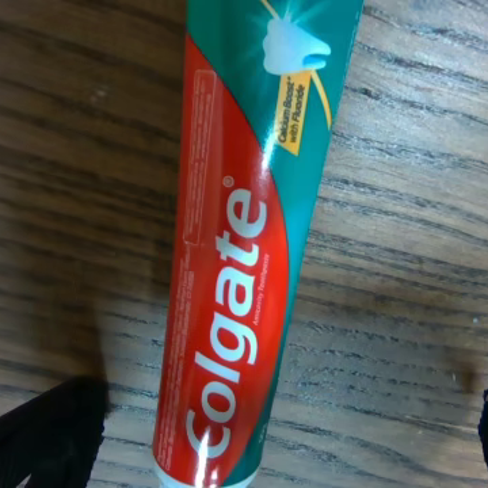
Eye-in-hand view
Question: What's the fingertip-to-target distance if the target is the toothpaste tube, in inches?
Answer: 2.8 inches

